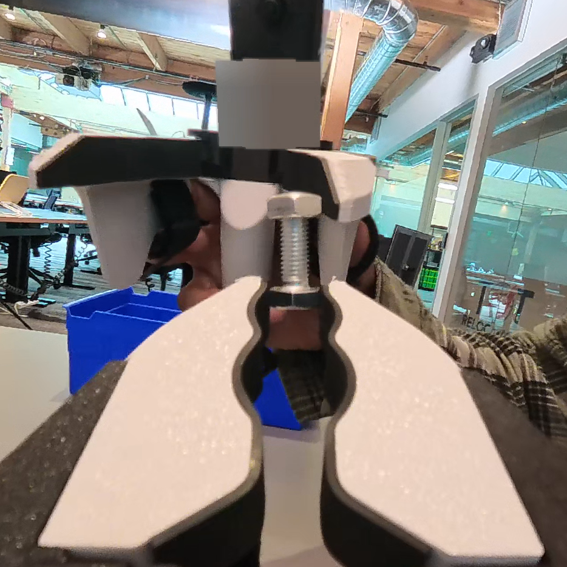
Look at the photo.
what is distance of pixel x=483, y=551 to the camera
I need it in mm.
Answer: 60 millimeters
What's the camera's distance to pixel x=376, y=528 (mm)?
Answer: 65 millimeters
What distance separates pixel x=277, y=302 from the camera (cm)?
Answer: 13.4 centimeters
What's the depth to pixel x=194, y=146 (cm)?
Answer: 21.3 centimeters
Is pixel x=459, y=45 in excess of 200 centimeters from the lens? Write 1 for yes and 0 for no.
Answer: 1
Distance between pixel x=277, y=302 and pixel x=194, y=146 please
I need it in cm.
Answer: 10.7 centimeters
